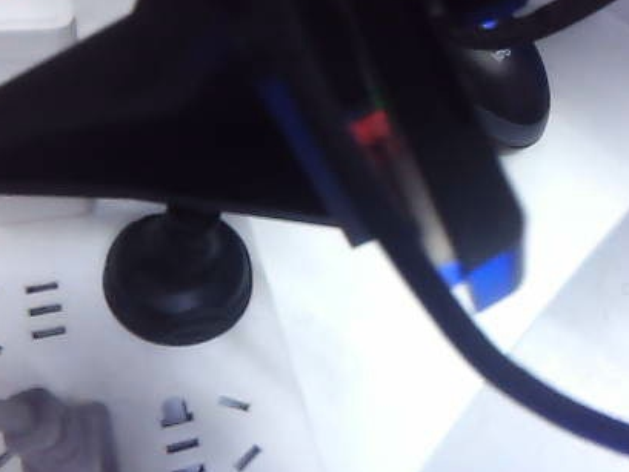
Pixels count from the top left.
Q1. Nearer to camera: point (569, 303), or point (159, 16)?
A1. point (159, 16)

Q2. Tell me the distance from the viewpoint to point (62, 162).
A2. about 12.1 centimetres

Q3. What's the spatial distance between point (480, 449) and point (93, 132)?
A3. about 20.0 centimetres

Q4. Depth-wise, how much farther is point (380, 346) than point (285, 143)?
A4. about 9.1 centimetres

Q5. Need to know the nearer one: point (480, 449) or point (93, 132).
A5. point (93, 132)

Q6. Measure how far point (569, 303) and point (285, 143) are from each other.
A6. about 21.9 centimetres

Q7. how far apart point (159, 16) and point (62, 162)
A7. about 3.3 centimetres

